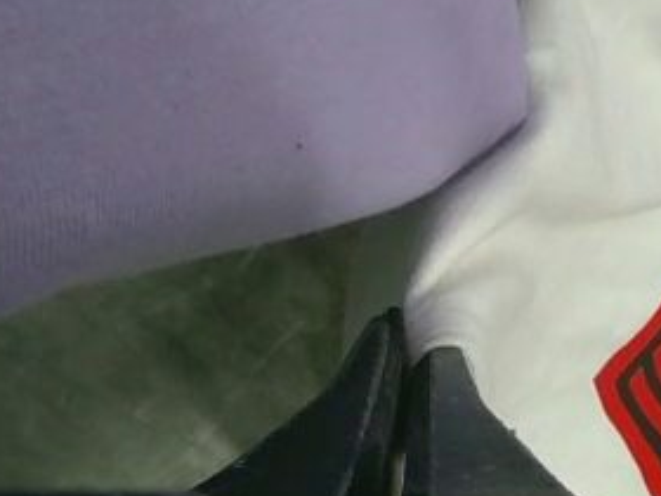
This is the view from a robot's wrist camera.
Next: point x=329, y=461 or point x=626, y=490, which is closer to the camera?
point x=329, y=461
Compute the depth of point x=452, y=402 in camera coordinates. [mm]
106 mm
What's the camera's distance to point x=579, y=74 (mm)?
246 mm
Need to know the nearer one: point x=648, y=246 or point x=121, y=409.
point x=121, y=409
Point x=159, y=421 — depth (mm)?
227 mm
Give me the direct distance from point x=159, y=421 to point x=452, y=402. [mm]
135 mm
